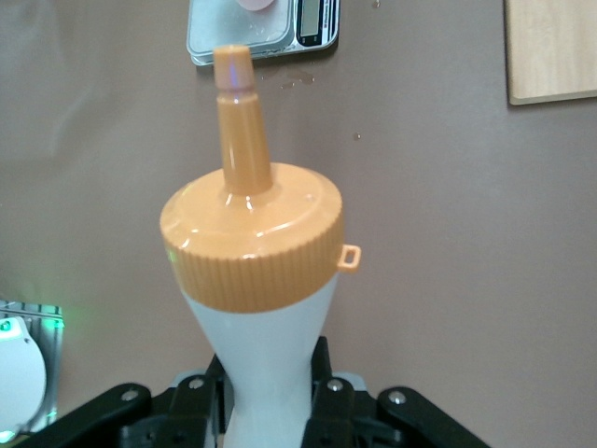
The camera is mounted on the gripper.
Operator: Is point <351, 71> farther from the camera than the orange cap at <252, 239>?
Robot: yes
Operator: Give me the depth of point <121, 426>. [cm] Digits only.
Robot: 9.9
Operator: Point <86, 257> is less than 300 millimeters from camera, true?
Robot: no
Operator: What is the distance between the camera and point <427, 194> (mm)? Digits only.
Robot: 387
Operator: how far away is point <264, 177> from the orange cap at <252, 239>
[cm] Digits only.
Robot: 2.0
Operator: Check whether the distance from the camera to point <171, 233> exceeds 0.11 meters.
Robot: no
